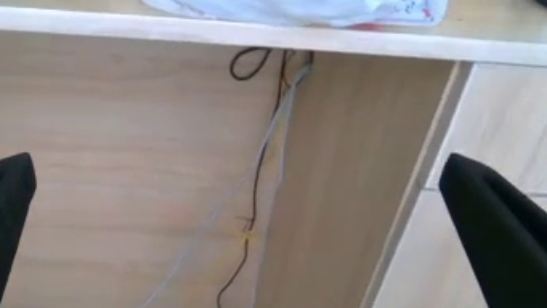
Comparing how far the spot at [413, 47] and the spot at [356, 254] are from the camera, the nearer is the spot at [413, 47].
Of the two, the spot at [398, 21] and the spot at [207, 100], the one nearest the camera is the spot at [398, 21].
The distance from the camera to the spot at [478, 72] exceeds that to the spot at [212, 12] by 2.7 inches.
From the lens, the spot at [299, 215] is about 35.5 inches away.
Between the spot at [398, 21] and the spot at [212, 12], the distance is 5.8 inches.
